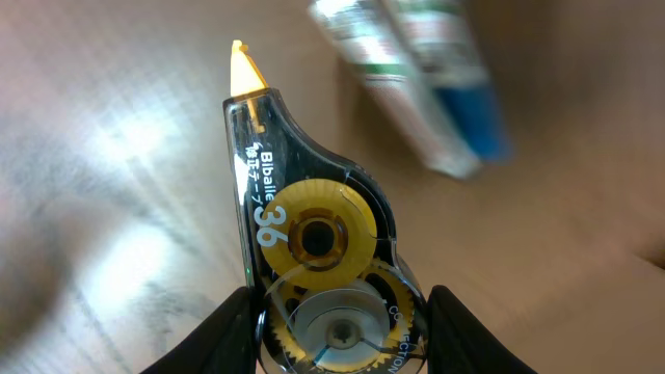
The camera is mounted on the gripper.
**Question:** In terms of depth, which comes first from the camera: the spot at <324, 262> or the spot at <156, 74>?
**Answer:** The spot at <324, 262> is closer to the camera.

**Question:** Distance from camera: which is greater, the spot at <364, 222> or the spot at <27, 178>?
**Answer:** The spot at <27, 178> is the more distant one.

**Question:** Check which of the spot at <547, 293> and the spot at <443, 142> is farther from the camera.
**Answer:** The farther one is the spot at <547, 293>.

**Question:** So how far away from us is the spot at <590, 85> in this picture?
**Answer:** 166 millimetres, roughly.

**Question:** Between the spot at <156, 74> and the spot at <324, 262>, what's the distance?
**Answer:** Looks like 116 millimetres.

